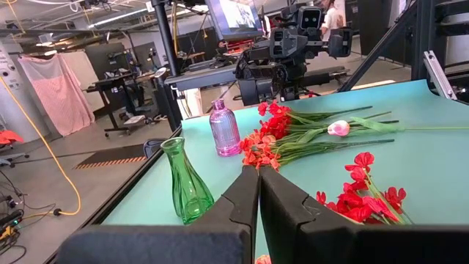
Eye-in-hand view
If the pink bud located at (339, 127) were pulled directly toward the purple vase, would it move to the left or right in the image?
Answer: Left.
After mirroring the image left-to-right, would the purple vase sit to the right or left of the pink bud?
Answer: Right.
